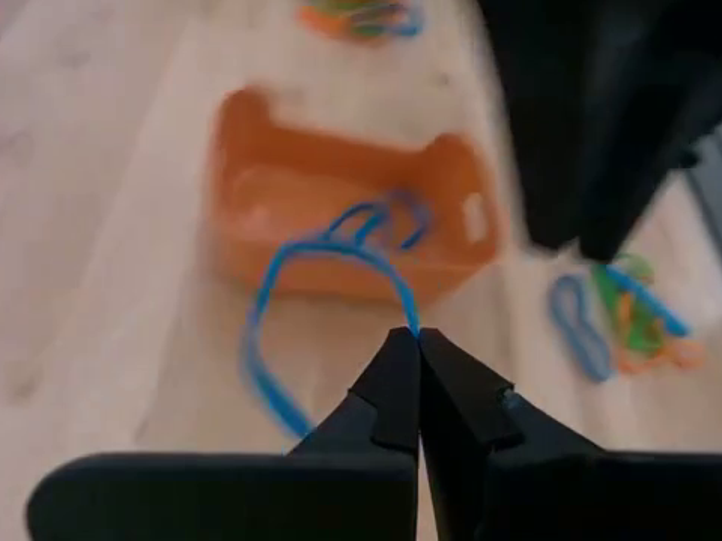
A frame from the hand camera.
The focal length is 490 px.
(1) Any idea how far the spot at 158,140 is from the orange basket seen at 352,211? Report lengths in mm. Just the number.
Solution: 125
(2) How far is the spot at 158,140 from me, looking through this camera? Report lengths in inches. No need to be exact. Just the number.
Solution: 12
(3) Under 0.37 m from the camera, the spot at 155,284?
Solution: Yes
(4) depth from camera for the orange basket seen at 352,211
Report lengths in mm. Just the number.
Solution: 309
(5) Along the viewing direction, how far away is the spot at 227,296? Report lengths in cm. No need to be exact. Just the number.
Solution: 26
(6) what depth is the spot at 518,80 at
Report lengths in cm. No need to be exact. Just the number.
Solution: 12
